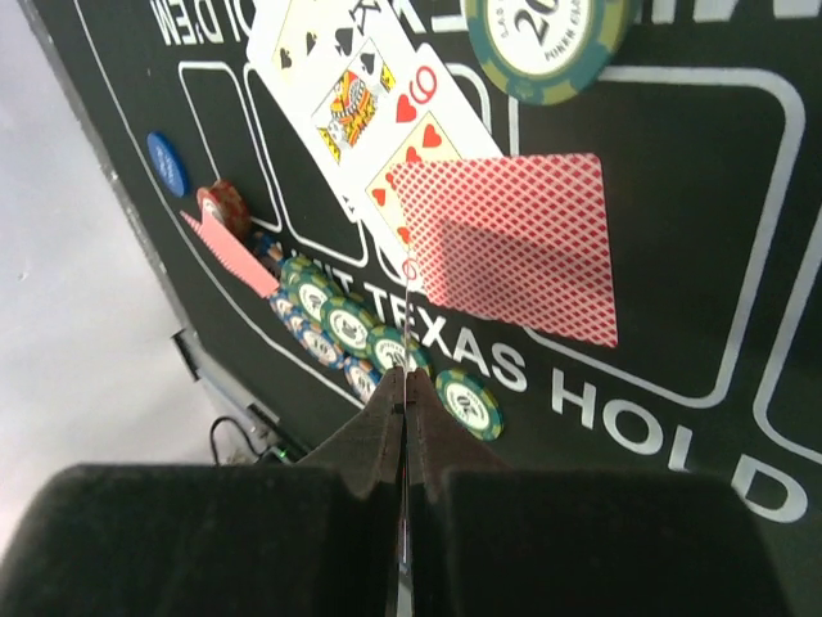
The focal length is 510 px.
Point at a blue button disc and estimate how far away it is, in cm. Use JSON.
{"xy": [167, 163], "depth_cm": 37.6}
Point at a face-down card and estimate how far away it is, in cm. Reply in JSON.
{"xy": [514, 244], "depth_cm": 17.1}
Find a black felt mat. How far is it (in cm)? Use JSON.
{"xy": [694, 257], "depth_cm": 12.8}
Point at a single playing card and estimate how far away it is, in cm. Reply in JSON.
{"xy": [407, 309], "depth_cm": 23.7}
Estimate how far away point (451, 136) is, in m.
0.167
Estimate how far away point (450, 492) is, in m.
0.037
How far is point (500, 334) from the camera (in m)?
0.201
